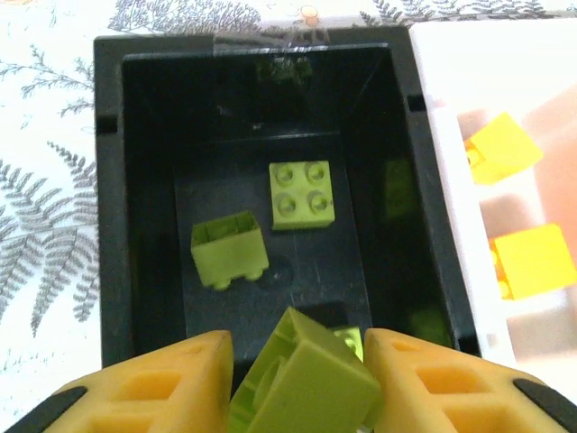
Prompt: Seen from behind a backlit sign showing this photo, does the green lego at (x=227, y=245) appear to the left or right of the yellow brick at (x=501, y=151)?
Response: right

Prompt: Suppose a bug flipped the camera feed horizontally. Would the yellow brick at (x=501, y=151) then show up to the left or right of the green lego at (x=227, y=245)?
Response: left

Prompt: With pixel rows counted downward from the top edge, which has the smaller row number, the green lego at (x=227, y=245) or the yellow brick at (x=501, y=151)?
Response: the yellow brick

